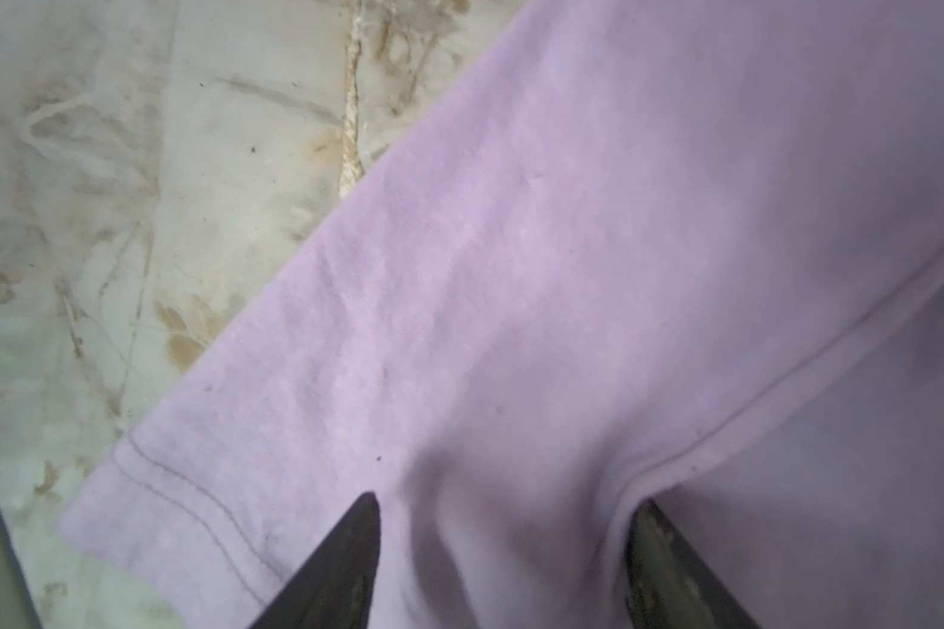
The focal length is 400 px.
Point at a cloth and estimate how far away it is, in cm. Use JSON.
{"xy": [753, 127], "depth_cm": 9.8}
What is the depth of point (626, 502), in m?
0.094
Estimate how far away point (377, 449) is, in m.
0.109
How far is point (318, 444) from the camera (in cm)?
11.3
